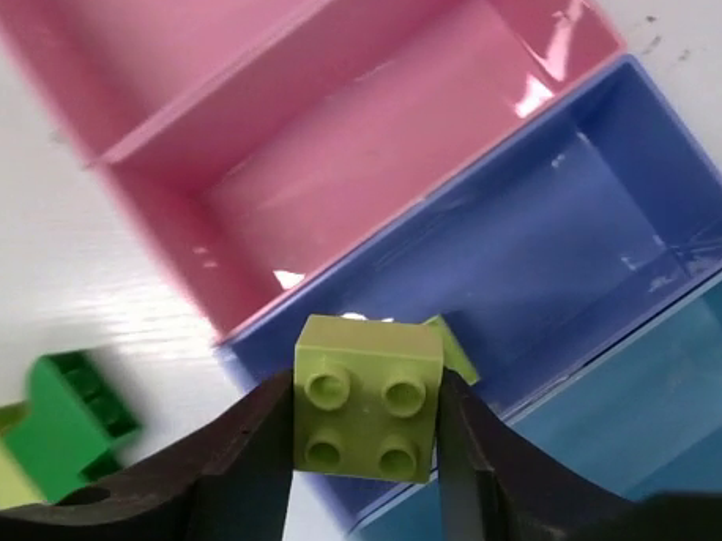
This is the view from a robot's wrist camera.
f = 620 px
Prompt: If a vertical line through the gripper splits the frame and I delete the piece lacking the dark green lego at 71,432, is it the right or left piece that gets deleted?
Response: Right

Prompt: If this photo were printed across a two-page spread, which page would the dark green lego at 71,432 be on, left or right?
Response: Left

